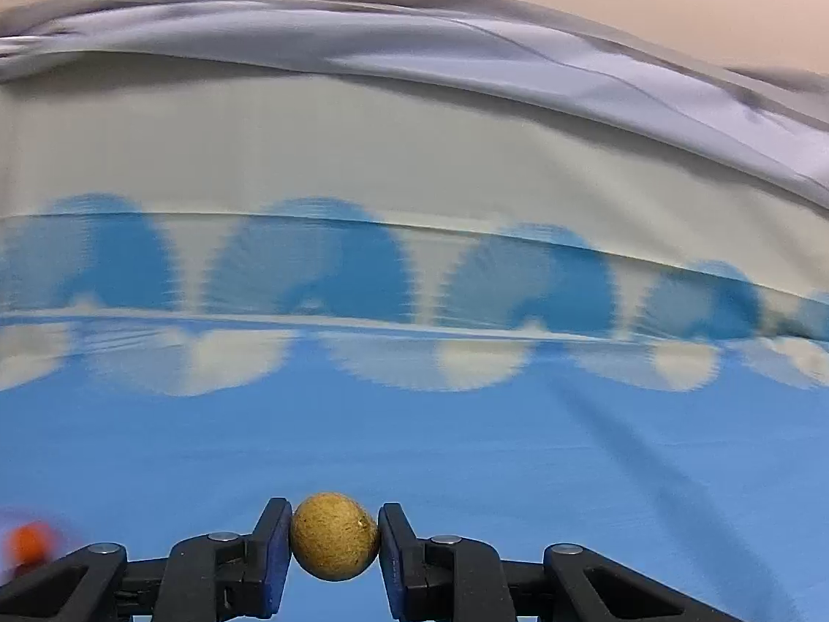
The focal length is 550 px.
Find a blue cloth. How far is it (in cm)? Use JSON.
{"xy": [561, 467], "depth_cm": 47.0}
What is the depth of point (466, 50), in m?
0.580
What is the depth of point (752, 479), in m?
0.430
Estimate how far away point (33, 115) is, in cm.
59.2
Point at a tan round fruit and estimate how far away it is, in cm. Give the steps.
Location: (334, 547)
Edge pixels: (334, 492), (334, 581)
Apparent size = 581 − 492 = 89 px
True size ≈ 2.1 cm
Distance = focal length × true size ÷ apparent size = 550 × 2.1 ÷ 89 = 13.0 cm
